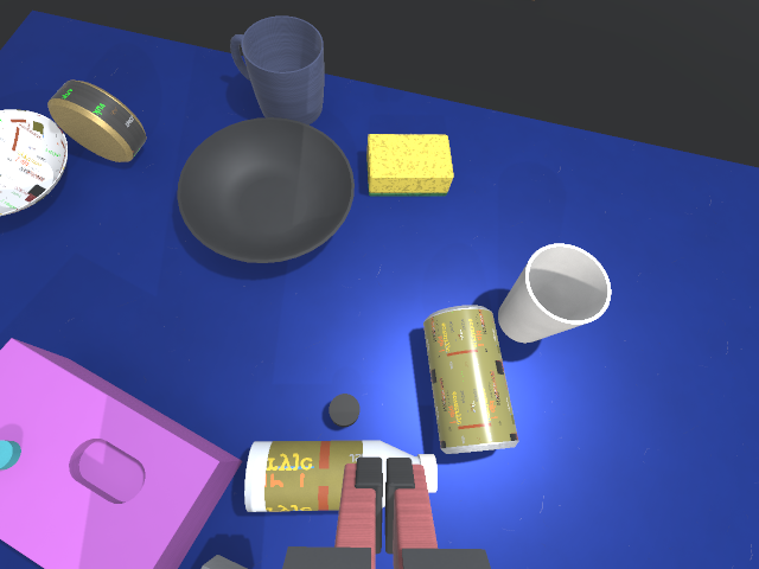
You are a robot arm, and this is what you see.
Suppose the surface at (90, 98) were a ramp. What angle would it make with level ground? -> 20 deg
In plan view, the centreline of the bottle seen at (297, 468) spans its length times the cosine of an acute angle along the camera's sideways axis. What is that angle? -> 1 deg
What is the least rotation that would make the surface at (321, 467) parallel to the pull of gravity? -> 77 deg
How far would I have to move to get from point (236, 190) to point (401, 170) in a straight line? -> 186 mm
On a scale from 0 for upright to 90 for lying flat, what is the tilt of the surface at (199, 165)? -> 33 deg
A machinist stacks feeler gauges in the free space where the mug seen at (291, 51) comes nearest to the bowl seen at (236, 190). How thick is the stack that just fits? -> 18 mm
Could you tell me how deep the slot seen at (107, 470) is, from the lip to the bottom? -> 12 mm
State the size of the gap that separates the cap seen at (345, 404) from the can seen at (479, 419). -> 67 mm
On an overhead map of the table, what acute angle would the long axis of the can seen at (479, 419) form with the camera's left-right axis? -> 85 deg
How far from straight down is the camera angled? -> 23 deg
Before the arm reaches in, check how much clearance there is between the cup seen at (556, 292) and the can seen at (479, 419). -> 16 mm
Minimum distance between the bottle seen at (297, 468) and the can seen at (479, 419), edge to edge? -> 8 mm
